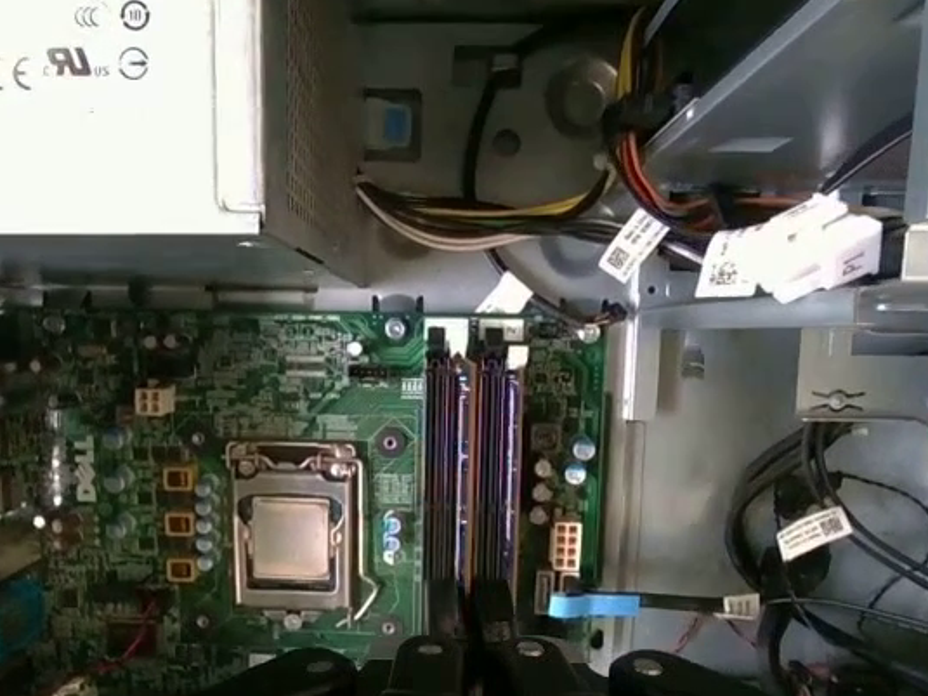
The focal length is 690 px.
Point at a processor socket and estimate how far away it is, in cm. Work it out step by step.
Pixel: (295, 490)
Edges: (294, 443), (294, 610)
Size in the image = 610 - 443 = 167 px
Physical size ~ 6.6 cm
Depth = focal length * physical size / size in the image = 690 * 6.6 / 167 = 27.3 cm
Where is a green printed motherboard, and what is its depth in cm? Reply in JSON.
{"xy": [207, 472], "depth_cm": 26.8}
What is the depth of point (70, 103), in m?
0.114
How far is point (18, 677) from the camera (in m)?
0.275
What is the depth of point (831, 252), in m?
0.132
